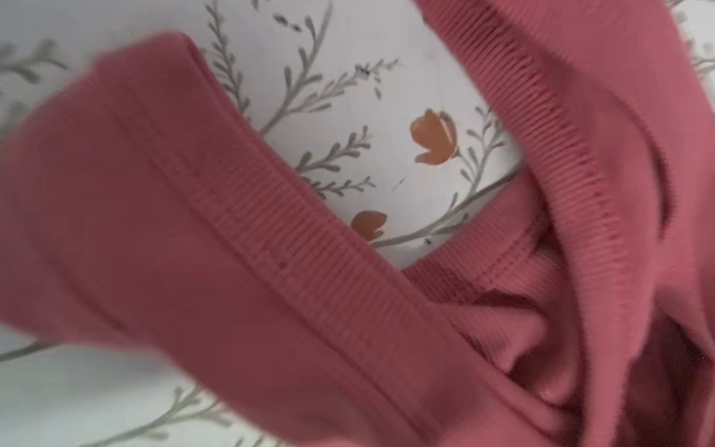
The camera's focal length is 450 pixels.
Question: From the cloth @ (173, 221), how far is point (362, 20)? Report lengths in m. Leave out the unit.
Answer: 0.072

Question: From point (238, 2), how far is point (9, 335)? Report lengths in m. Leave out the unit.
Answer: 0.097

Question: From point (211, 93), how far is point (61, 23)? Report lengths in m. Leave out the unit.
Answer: 0.038

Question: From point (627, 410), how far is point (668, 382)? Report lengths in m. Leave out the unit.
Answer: 0.019

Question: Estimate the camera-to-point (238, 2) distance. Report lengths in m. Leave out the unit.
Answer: 0.127

